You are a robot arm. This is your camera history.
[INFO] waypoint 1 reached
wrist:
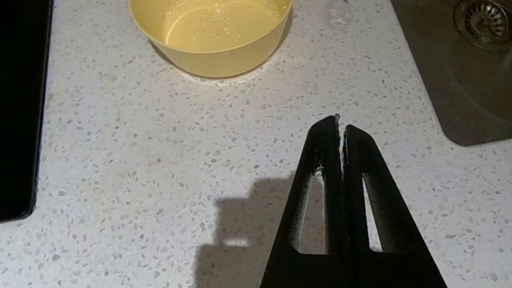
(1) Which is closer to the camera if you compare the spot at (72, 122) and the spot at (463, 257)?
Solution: spot at (463, 257)
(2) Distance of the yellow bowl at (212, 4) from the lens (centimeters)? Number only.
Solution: 34.8
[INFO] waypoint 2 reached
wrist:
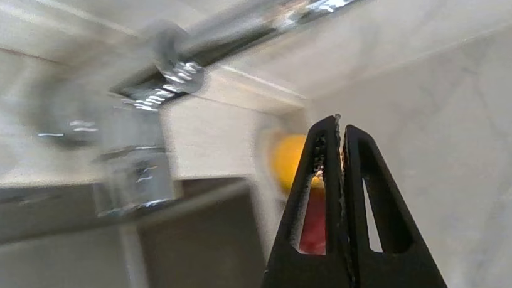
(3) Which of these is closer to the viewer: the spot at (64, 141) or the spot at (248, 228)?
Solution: spot at (64, 141)
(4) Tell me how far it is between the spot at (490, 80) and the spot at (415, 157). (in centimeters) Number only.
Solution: 13.6
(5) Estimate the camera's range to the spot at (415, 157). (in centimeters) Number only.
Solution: 54.2
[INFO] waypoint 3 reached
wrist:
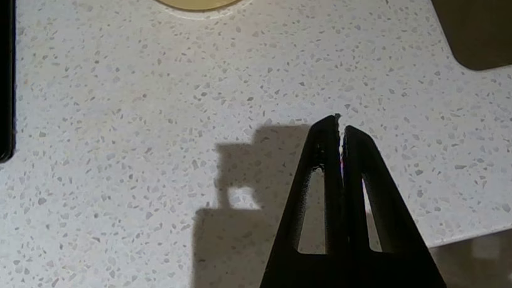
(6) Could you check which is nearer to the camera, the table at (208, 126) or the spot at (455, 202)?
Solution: spot at (455, 202)
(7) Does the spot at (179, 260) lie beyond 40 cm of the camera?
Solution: no
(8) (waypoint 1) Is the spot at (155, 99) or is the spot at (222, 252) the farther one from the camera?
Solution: spot at (155, 99)
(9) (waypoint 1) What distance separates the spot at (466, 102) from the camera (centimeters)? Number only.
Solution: 54.7
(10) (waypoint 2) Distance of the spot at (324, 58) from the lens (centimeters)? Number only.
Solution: 47.5
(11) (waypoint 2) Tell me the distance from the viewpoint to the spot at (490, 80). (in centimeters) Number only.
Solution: 48.1
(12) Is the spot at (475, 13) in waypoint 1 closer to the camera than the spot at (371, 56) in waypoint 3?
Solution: no
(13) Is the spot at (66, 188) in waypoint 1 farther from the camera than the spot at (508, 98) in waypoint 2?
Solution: no
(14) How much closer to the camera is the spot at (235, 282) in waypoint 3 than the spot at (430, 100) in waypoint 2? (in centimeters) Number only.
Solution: 29.9
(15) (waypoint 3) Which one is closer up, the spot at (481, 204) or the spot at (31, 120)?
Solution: spot at (481, 204)
